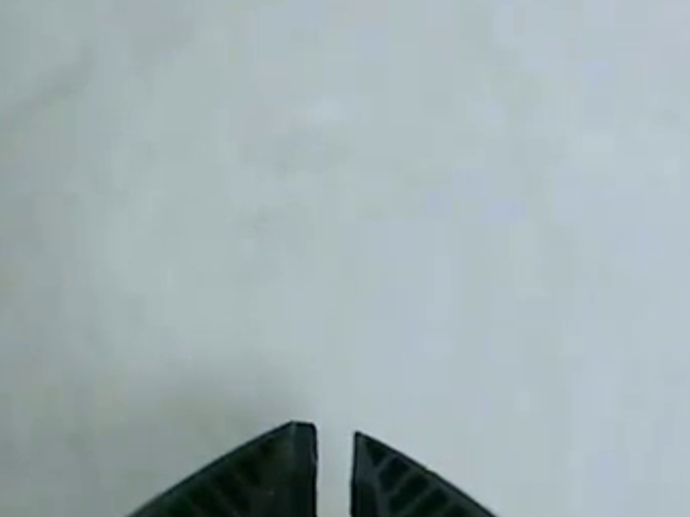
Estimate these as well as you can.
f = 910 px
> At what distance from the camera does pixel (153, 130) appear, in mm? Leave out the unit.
176
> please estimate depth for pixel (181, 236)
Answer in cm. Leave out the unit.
16.8
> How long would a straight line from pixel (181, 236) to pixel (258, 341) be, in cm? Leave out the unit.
2.5
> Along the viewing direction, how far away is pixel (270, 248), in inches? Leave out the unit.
6.6
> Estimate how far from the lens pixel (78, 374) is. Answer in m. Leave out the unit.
0.161
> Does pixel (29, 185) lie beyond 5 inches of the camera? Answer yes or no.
Yes.
